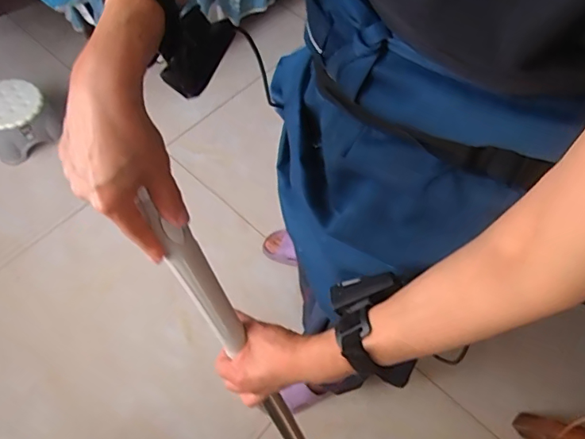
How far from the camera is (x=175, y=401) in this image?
116.3 cm

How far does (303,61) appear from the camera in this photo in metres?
0.601

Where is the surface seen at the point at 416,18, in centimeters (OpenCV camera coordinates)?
(6.4, -10.4, 24.3)

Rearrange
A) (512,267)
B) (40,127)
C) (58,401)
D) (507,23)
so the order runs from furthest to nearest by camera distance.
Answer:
(40,127) > (58,401) > (512,267) > (507,23)

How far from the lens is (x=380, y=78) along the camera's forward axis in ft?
1.181

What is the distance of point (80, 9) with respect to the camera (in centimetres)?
123.7

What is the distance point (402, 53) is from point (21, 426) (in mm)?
1174

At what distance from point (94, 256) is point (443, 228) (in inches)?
41.64

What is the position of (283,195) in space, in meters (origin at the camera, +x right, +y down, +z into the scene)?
(-0.012, -0.035, 0.682)

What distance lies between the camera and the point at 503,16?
20.6 cm

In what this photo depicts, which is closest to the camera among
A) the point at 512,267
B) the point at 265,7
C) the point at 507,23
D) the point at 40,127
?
the point at 507,23

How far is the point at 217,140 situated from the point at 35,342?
692mm

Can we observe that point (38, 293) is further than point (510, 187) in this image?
Yes

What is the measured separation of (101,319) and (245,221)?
0.461m

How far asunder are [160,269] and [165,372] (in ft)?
0.844

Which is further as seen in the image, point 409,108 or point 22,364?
point 22,364

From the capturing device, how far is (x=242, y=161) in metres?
1.413

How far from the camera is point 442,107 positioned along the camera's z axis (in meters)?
0.337

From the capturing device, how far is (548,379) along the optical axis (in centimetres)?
119.1

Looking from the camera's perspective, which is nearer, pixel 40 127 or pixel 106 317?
pixel 106 317

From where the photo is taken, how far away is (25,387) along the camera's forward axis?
112.9 cm

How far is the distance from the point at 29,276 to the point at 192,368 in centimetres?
48.2

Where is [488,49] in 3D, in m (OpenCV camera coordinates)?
(0.091, -0.079, 0.219)
